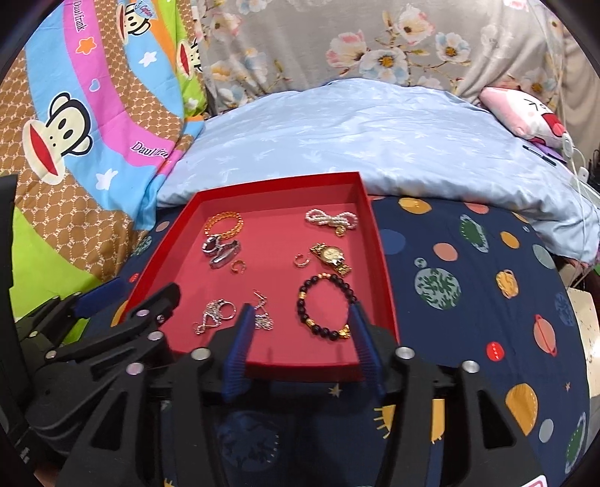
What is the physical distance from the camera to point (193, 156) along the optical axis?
0.467m

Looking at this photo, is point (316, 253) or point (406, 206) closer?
point (316, 253)

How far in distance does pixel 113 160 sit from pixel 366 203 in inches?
20.81

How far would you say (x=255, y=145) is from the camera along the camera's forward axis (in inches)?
17.38

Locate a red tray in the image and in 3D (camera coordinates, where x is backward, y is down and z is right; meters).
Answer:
(382, 262), at (-0.173, 0.008, 0.063)

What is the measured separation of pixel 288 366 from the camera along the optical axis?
0.128 metres

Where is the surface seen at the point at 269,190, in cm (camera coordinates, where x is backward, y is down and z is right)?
(-30.8, -8.4, -4.3)

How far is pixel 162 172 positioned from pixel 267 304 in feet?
1.273

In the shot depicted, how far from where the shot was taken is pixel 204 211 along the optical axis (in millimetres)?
332

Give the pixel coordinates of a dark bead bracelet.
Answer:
[326, 310]

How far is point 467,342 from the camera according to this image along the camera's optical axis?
15.4 centimetres

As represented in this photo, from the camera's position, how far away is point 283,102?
76.6cm

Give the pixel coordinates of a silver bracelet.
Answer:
(221, 250)

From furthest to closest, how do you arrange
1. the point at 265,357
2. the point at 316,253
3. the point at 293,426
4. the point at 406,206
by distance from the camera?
the point at 406,206
the point at 316,253
the point at 265,357
the point at 293,426

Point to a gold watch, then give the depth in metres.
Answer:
(331, 257), 0.232 metres

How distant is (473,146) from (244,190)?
0.492 meters

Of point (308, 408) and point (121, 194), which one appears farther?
point (121, 194)

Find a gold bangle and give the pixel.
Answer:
[224, 223]

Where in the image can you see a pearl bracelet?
[332,218]

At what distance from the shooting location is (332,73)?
2.573 feet

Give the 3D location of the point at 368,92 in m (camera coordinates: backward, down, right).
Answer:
(-0.732, -0.632, 0.264)

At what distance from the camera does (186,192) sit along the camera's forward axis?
35.8 centimetres

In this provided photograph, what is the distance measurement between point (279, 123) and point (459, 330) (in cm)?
60.6
